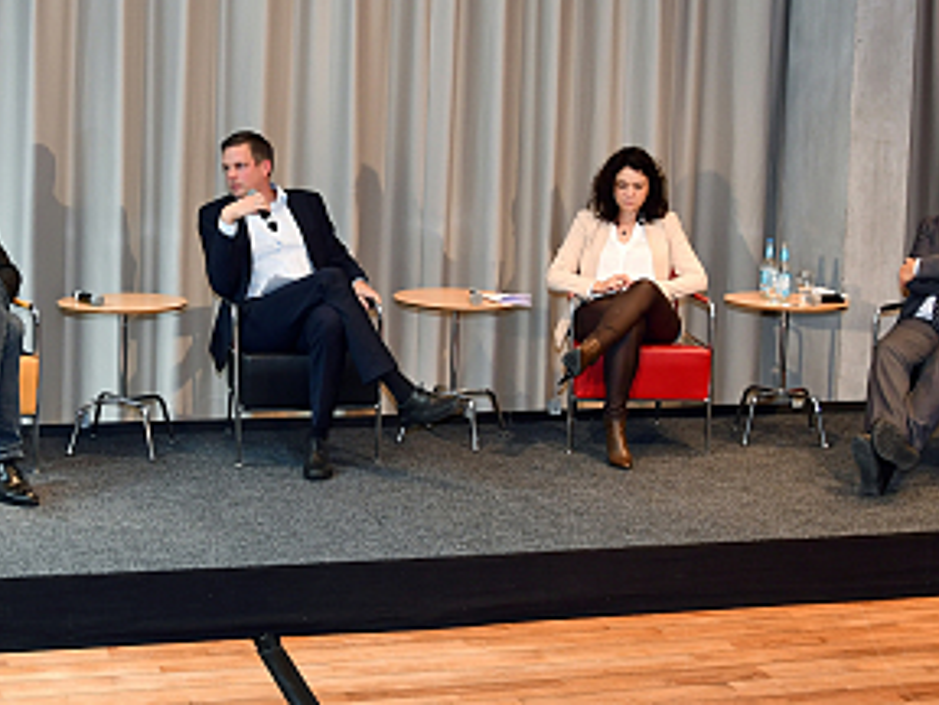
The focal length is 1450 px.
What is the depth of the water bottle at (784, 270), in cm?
564.8
